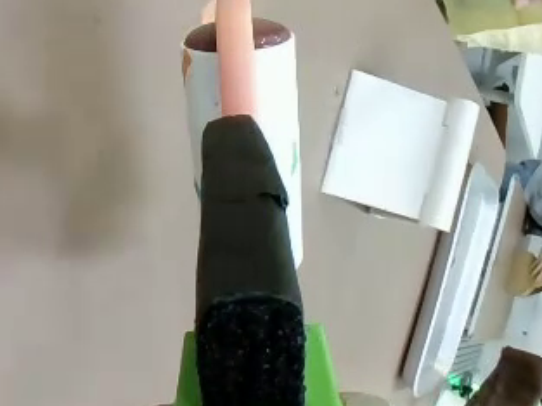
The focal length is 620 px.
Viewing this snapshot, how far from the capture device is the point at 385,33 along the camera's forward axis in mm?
537

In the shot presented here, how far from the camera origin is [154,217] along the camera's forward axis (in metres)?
0.326

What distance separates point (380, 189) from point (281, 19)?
0.568ft

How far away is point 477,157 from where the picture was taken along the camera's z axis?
100.1 centimetres

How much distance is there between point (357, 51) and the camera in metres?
0.496

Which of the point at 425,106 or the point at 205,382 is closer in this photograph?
the point at 205,382

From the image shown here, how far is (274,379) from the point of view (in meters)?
0.109

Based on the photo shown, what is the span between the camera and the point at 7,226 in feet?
0.801

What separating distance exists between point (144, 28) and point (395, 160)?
27.2cm

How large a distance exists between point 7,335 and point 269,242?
0.185 meters

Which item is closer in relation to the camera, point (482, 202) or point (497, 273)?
point (482, 202)

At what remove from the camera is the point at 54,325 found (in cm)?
28.0

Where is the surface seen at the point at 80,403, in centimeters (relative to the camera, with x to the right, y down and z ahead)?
(-10.0, 10.5, 30.6)

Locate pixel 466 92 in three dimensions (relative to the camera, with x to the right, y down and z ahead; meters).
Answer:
(0.274, -0.154, 0.838)

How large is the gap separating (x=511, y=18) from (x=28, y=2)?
0.642 meters

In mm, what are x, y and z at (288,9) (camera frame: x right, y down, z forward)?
(12, -125, 391)

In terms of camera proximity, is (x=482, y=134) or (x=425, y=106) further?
(x=482, y=134)

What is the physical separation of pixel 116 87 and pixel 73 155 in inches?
1.51

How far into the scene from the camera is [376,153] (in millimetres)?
498

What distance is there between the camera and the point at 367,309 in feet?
2.224

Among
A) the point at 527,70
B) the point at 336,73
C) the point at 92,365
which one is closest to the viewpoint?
the point at 92,365

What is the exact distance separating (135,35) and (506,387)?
895 millimetres

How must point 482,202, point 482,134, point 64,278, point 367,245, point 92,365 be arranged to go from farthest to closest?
point 482,202 → point 482,134 → point 367,245 → point 92,365 → point 64,278
